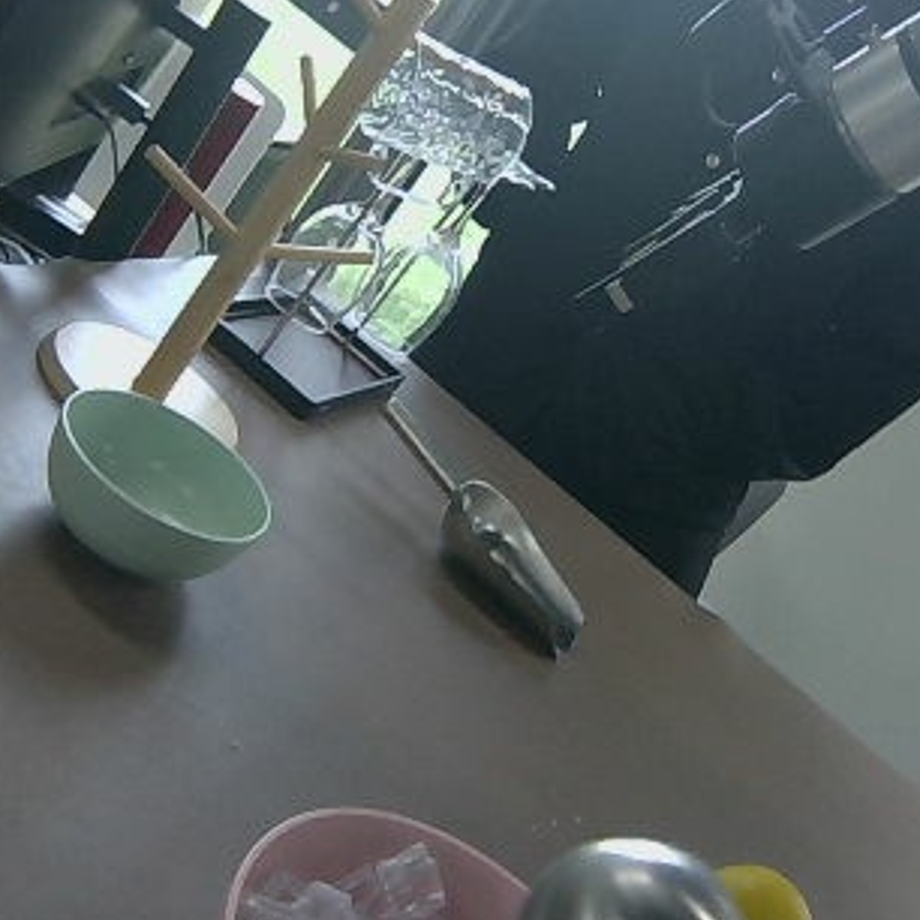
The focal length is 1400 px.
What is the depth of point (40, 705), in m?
0.650
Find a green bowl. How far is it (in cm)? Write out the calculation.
Location: (193, 494)
Edge pixels: (51, 437), (247, 543)
Size in the image = √((247 - 51)² + (543 - 437)²) = 223 px
Real size ≈ 12.9 cm
Distance = focal length × real size / size in the image = 1400 × 12.9 / 223 = 81.0 cm
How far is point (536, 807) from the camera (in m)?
0.855
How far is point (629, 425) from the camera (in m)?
1.404
